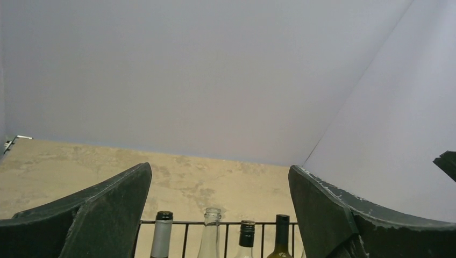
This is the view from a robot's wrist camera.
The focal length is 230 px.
> Give me the fingertip distance to the cap located at (163, 215). Tell me briefly.
roughly 11.2 in
